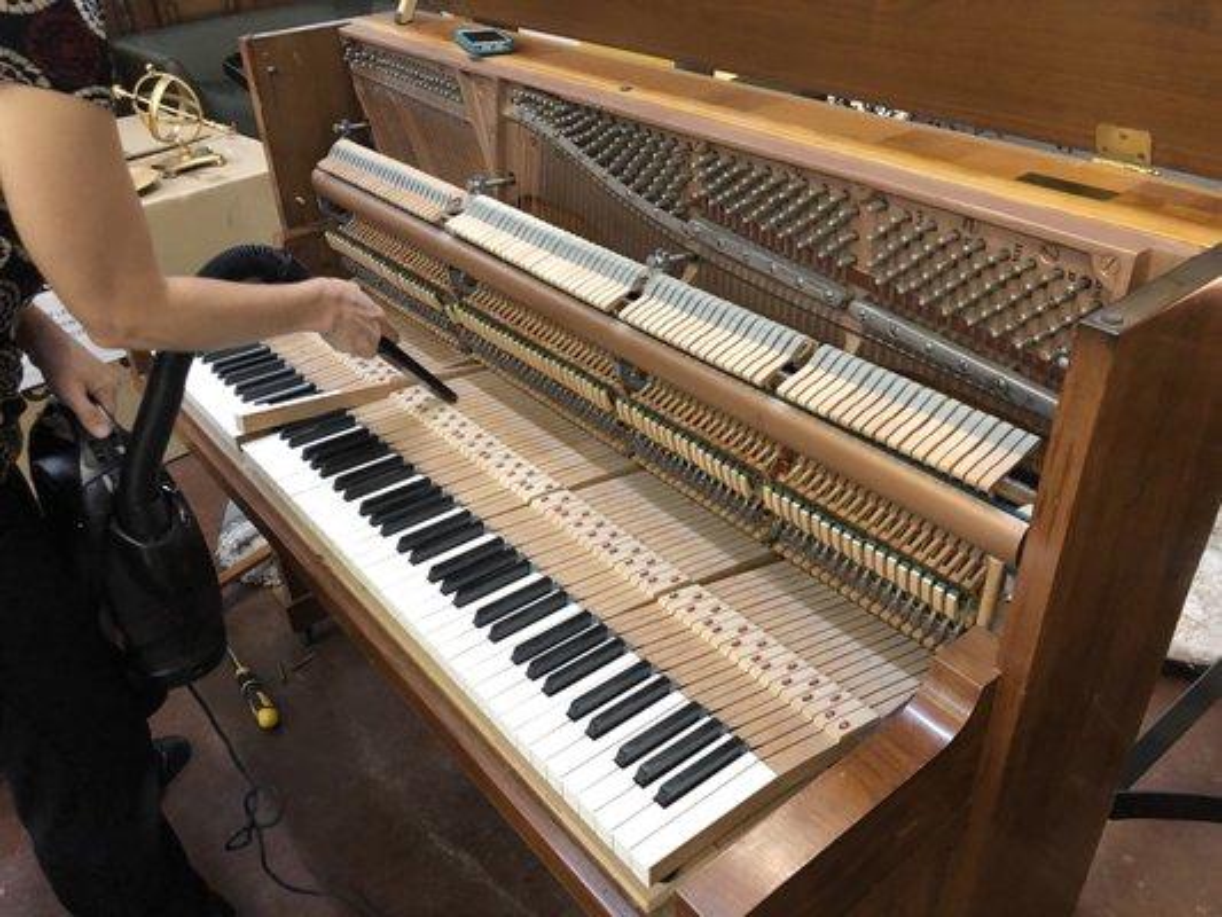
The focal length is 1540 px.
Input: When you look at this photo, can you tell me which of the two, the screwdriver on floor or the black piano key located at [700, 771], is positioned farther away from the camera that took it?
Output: the screwdriver on floor
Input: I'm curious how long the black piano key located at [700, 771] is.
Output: 0.10 m
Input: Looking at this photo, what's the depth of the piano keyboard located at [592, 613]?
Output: 1.62 m
